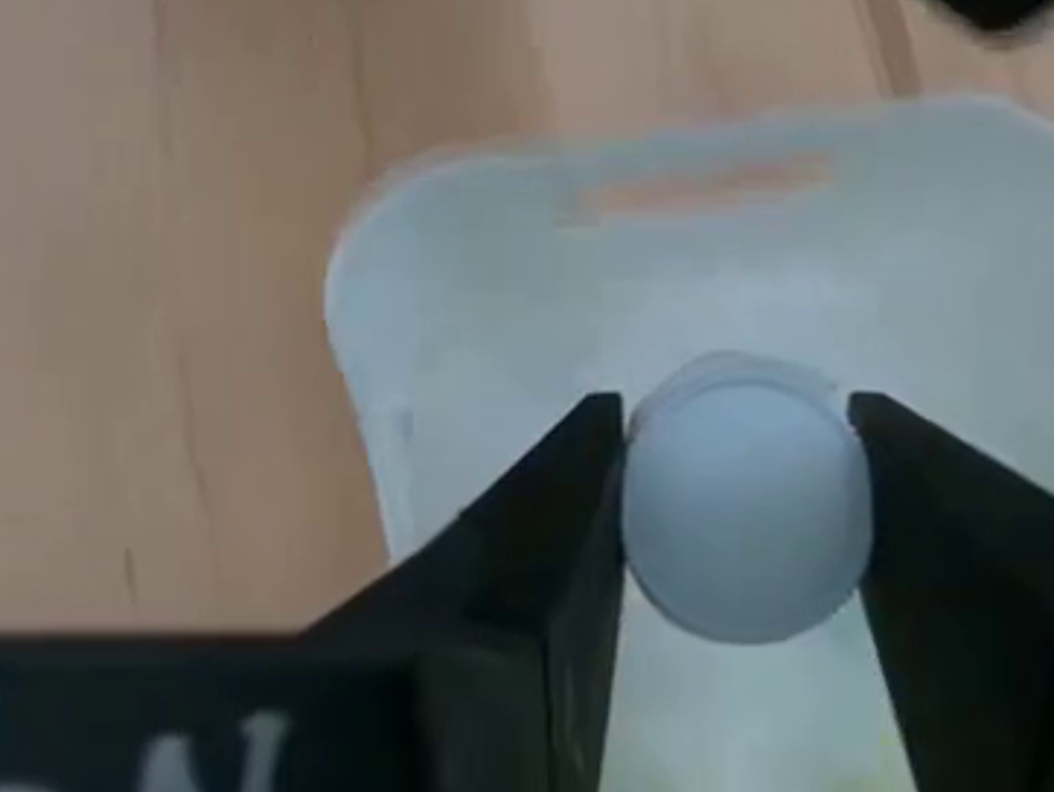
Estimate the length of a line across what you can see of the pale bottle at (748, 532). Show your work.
True size: about 2.8 cm
Edge pixels: (748, 356), (748, 644)
Apparent size = 644 - 356 = 288 px
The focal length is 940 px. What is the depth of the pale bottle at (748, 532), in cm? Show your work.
Distance = focal length * true size / apparent size = 940 * 2.8 / 288 = 9.1 cm
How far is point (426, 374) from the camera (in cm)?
21.4
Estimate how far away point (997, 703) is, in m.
0.071
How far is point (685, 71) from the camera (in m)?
0.254
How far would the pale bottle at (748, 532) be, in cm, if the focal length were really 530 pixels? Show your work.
Distance = focal length * true size / apparent size = 530 * 2.8 / 288 = 5.2 cm
